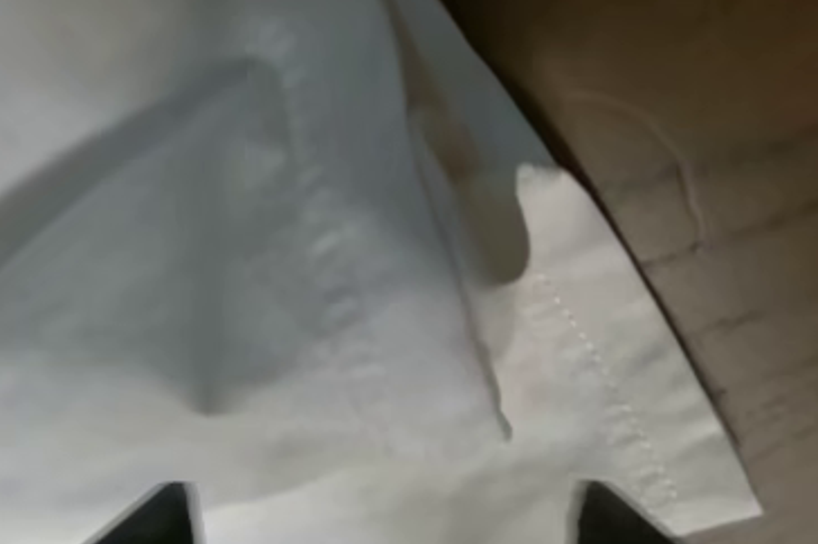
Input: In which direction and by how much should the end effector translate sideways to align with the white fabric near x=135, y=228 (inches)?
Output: From here, 1.7 inches to the left.
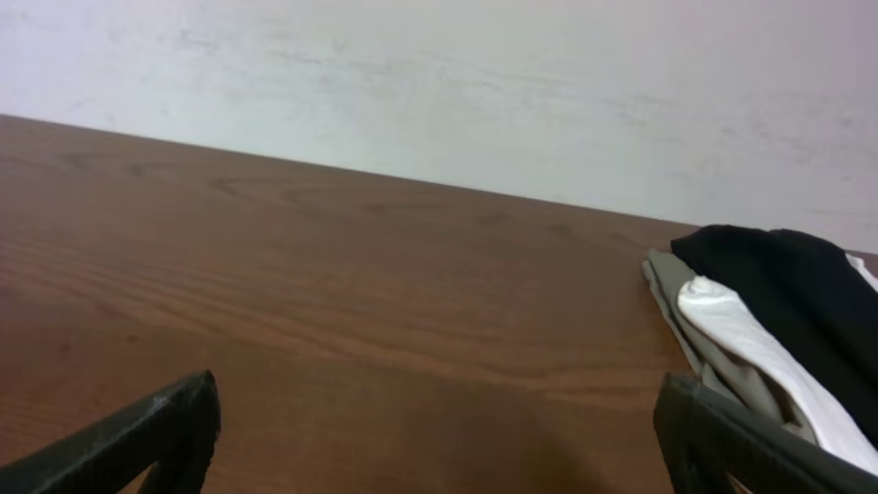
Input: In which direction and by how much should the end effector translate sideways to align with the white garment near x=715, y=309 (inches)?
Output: From here, 9.3 inches to the right.
